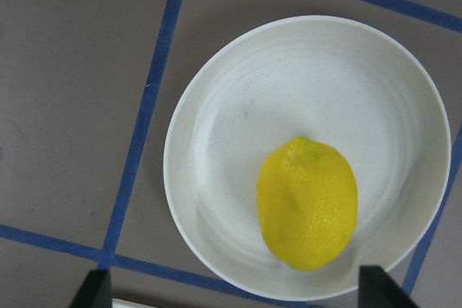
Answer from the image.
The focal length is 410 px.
Operator: If a spotlight crossed the photo starting at the left edge, would it light the bowl at [329, 80] before or after lighting the centre?
Robot: After.
Operator: If you stood behind the camera looking the way it points, which hand would be on the side of the lemon: left or right?
Robot: Right.
Operator: Judged from the camera's view, is the sentence 'the lemon is not on the gripper's right' true or false?
Robot: False.
